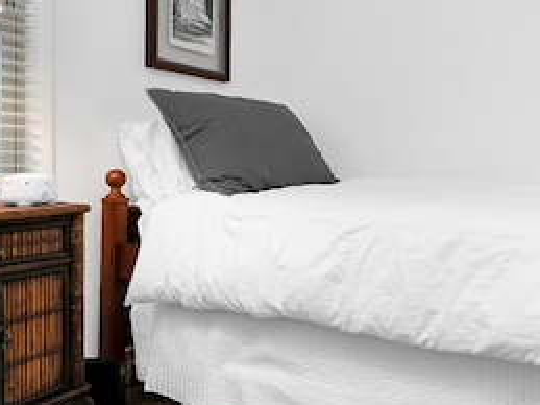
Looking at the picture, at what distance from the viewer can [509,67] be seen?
272 cm

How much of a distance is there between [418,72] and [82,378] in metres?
2.07

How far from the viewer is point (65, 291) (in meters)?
1.83

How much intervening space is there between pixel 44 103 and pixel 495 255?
5.51ft

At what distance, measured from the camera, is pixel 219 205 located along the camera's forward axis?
2034 millimetres

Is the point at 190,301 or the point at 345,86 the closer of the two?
the point at 190,301

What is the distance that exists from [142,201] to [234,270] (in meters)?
0.55

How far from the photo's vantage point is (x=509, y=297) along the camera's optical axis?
1.43 metres

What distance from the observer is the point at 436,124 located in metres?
2.97

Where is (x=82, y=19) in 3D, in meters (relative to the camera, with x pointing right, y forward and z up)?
(-0.69, 2.48, 0.71)

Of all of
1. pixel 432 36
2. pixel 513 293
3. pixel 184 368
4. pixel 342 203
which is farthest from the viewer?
pixel 432 36

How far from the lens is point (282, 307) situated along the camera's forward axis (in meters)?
1.81

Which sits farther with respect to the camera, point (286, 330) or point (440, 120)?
point (440, 120)

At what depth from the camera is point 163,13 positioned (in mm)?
2827

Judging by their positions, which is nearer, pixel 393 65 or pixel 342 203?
pixel 342 203

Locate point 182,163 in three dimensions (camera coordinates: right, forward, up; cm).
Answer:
(-30, 236, 15)

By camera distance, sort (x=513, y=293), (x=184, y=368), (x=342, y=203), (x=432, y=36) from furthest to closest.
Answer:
1. (x=432, y=36)
2. (x=184, y=368)
3. (x=342, y=203)
4. (x=513, y=293)

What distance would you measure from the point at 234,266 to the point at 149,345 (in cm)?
58

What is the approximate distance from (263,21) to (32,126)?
5.39ft

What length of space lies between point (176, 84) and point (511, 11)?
166 cm

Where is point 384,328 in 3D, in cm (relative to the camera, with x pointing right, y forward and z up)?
(32, 163, -34)

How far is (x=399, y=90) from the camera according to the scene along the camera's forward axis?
3084 mm

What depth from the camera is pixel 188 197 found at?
7.02 feet
